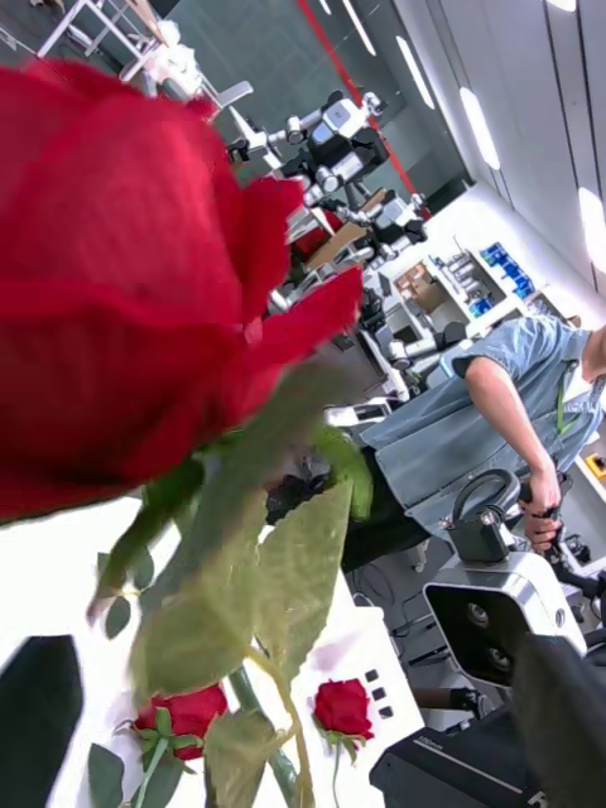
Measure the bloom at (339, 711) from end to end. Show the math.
Actual size ≈ 6.9 cm
Edge pixels: (314, 714), (366, 708)
Size in the image = √((366 − 314)² + (714 − 708)²) = 52 px
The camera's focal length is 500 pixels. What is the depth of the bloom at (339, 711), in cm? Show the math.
Depth = focal length × actual size ÷ size in the image = 500 × 6.9 ÷ 52 = 66.3 cm
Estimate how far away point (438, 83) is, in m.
5.186
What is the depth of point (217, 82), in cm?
445.6
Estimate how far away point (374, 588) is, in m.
2.889
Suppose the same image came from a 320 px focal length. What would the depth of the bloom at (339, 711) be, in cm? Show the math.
Depth = focal length × actual size ÷ size in the image = 320 × 6.9 ÷ 52 = 42.5 cm
